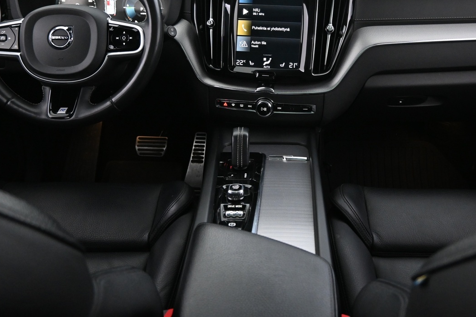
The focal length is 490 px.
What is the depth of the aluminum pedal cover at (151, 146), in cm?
144.3
